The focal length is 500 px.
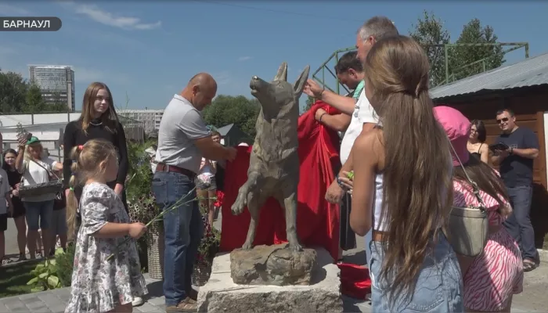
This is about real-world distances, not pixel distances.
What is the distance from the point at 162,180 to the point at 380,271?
2.62 m

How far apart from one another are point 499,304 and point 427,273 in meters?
0.74

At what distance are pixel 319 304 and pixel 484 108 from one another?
6234 mm

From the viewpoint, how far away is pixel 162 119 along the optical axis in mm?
4051

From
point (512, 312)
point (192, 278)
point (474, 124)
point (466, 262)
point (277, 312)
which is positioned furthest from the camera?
point (474, 124)

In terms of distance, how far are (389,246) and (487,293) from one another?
781mm

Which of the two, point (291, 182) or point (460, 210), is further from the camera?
point (291, 182)

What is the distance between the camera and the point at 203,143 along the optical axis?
13.1ft

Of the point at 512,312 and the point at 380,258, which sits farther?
the point at 512,312

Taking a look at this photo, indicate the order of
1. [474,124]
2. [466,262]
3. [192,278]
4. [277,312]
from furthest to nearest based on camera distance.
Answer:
[474,124] → [192,278] → [277,312] → [466,262]

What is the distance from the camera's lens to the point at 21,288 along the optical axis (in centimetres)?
594

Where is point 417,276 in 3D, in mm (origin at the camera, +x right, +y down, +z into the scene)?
(500, 418, 1742)

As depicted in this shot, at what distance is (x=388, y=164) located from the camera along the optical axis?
5.57 feet

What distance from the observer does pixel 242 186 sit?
406cm

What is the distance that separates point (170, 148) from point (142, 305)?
1.57 metres

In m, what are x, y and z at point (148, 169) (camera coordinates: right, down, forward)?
(-1.48, 0.15, 5.89)

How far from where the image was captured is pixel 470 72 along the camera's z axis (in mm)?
17562

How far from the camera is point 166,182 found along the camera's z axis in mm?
4051

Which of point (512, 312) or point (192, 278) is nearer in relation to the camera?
point (512, 312)

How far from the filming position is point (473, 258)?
209 cm

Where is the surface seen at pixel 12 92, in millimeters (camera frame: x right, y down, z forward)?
(-24955, -6099, 47875)

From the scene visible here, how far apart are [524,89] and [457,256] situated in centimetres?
617

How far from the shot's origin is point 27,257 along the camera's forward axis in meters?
8.09
